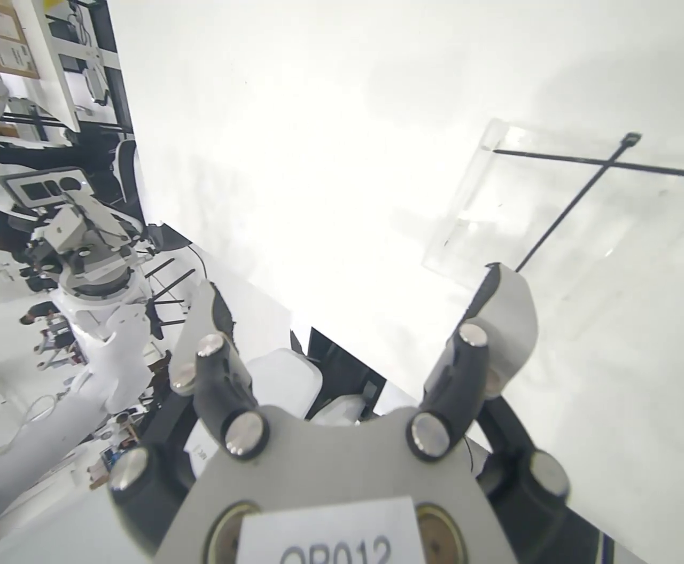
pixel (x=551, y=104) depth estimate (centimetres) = 14
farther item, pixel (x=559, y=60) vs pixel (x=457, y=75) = pixel (x=457, y=75)
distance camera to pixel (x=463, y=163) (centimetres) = 17
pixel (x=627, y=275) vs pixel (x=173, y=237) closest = pixel (x=627, y=275)
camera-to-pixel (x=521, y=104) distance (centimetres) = 15
